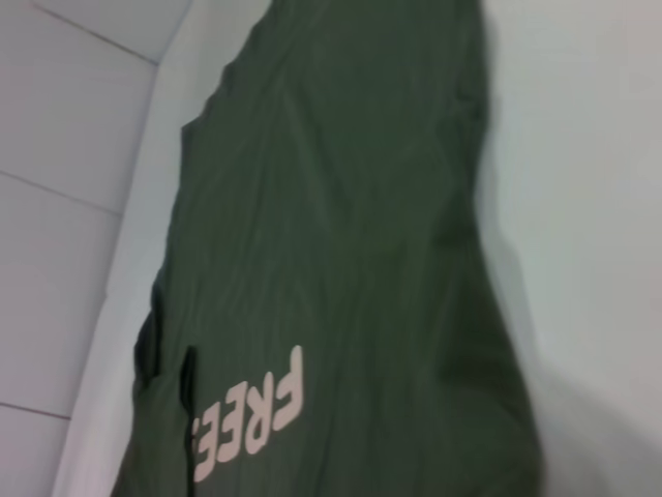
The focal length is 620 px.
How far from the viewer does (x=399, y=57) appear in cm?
41.1

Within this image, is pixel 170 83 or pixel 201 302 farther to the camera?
pixel 170 83

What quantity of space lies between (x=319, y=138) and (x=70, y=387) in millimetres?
726

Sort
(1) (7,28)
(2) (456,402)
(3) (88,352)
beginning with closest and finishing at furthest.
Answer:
(2) (456,402), (3) (88,352), (1) (7,28)

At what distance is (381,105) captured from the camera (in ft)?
1.353

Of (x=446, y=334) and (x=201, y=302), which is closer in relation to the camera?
(x=446, y=334)

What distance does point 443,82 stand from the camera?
35.7 centimetres

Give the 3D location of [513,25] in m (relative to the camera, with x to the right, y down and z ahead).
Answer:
(0.089, -0.115, 0.320)

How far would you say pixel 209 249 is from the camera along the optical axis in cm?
62.2

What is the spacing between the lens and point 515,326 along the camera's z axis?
0.256m

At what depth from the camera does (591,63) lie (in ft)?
0.872

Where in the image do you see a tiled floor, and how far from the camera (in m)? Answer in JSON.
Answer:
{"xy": [62, 207], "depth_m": 1.128}

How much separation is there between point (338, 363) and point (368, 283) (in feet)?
0.154

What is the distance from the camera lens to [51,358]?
100.4 cm

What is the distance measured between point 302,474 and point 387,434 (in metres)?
0.072

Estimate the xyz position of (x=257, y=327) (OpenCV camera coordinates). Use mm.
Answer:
(-58, 55, 454)

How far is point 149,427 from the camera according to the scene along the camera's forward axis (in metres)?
0.568

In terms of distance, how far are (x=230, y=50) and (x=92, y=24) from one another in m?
0.584
